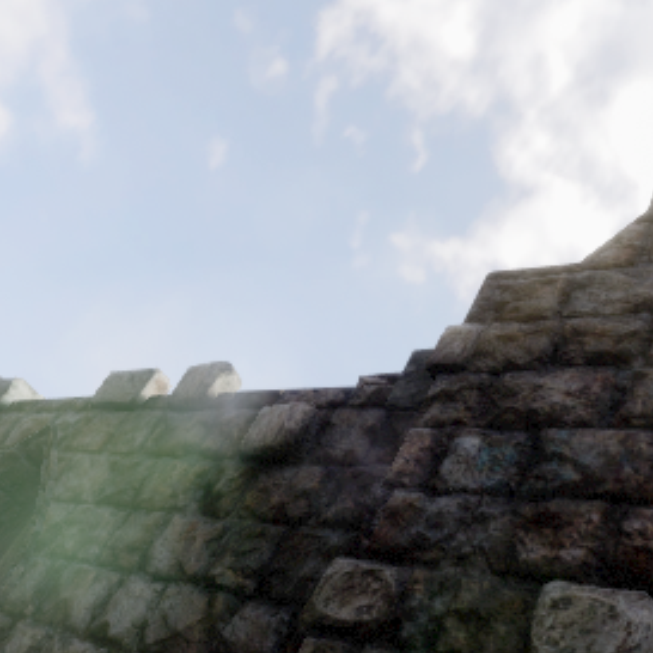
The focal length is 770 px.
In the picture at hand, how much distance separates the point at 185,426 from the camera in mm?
5382

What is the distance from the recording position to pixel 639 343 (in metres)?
3.41

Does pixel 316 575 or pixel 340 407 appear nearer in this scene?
pixel 316 575

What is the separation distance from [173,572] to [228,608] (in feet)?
1.84

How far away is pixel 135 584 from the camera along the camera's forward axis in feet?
14.5

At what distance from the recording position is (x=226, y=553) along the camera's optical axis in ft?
13.9

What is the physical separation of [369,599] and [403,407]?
147cm

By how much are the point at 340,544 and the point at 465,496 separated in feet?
2.84

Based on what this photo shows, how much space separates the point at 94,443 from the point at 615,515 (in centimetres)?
418

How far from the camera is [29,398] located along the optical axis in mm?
7454

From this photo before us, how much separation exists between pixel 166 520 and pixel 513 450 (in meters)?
2.39

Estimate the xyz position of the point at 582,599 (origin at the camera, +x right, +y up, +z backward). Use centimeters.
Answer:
(85, -92, -256)

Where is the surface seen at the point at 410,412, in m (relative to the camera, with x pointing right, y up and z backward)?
(0.47, -0.50, -4.30)

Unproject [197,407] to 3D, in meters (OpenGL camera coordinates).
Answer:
(-0.91, -0.59, -5.42)

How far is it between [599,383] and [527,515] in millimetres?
719

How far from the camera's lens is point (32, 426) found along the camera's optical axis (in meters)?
6.63

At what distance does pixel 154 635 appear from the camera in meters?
4.05

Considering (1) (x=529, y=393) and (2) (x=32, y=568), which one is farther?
(2) (x=32, y=568)

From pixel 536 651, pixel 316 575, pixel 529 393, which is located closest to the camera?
pixel 536 651

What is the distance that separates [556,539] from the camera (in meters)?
2.86

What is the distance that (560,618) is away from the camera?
8.35ft

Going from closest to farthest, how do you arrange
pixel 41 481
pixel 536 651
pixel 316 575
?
pixel 536 651, pixel 316 575, pixel 41 481

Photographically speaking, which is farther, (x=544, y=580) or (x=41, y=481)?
(x=41, y=481)
